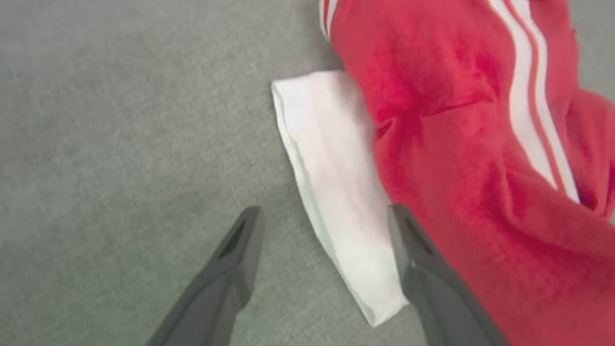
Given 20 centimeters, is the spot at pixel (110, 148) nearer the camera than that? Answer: yes
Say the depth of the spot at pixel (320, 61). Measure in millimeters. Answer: roughly 176 millimeters
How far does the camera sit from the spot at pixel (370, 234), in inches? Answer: roughly 6.0 inches
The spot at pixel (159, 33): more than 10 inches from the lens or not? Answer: no
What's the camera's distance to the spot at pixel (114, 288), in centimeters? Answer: roughly 13.2 centimeters
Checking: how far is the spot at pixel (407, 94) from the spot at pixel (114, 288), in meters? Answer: roughly 0.152 meters
